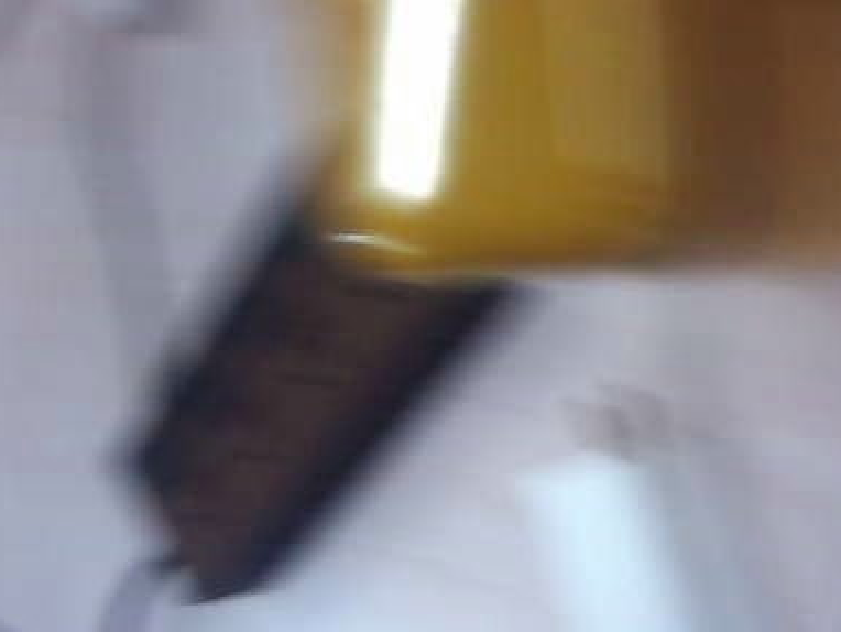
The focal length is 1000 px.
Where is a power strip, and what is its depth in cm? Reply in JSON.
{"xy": [298, 428], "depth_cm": 32.0}
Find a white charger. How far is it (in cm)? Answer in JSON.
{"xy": [615, 604], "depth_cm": 28.8}
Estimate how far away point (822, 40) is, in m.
0.229
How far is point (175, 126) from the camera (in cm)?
38.6
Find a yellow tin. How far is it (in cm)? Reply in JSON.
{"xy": [648, 89], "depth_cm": 12.2}
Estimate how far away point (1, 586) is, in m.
0.551
